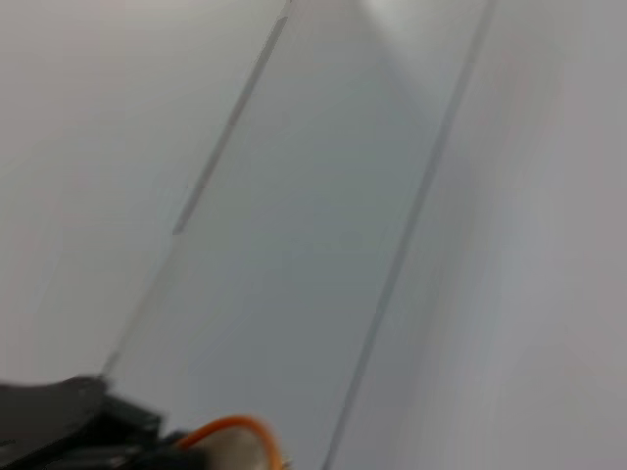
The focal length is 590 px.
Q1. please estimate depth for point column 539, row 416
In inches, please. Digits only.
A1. 25

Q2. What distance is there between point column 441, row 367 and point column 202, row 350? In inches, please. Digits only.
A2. 12

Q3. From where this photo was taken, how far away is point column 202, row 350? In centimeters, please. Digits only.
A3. 72

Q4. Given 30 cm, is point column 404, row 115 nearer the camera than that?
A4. no

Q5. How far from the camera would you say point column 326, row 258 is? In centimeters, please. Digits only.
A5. 79

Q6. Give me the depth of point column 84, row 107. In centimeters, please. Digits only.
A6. 74

